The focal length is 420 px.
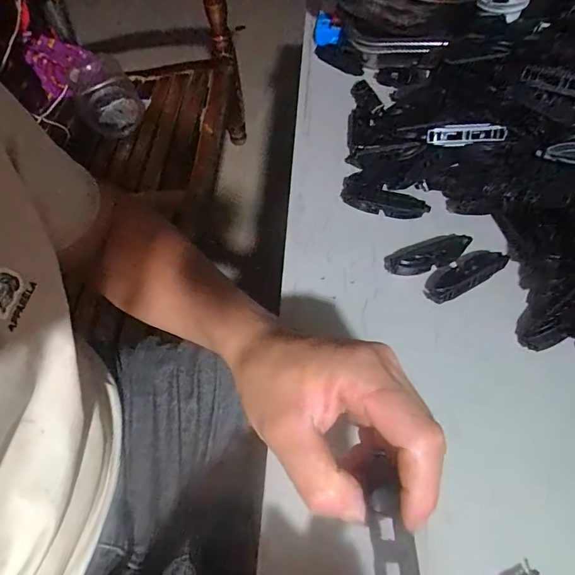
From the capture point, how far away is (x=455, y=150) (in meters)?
0.42

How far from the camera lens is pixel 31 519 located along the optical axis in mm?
282

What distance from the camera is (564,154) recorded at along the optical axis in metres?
0.38

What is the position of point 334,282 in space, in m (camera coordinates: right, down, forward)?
(0.043, -0.004, 0.388)

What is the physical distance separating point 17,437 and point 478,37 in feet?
1.94

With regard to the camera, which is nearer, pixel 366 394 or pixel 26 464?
pixel 366 394

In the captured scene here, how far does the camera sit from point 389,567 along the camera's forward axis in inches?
7.41

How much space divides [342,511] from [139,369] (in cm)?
30.0

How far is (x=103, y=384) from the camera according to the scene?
1.299ft

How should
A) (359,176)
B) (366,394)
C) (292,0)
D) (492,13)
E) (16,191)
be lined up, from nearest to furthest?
(366,394), (16,191), (359,176), (492,13), (292,0)

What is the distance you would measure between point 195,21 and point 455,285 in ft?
5.26

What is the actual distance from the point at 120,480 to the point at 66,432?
0.08m

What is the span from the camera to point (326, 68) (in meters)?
0.59

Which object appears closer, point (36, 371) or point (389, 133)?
point (36, 371)

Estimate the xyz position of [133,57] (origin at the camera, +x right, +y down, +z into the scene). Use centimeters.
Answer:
(-65.5, -98.3, 180.4)

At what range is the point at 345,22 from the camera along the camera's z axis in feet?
1.88

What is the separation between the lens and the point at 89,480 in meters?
0.33

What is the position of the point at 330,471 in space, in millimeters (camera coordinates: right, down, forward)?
(20, 86, 198)

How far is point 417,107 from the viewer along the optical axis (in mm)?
468

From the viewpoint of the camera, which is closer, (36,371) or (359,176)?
(36,371)

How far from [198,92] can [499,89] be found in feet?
2.61

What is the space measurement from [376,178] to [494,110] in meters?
0.13

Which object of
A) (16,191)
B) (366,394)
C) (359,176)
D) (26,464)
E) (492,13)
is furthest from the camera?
(492,13)
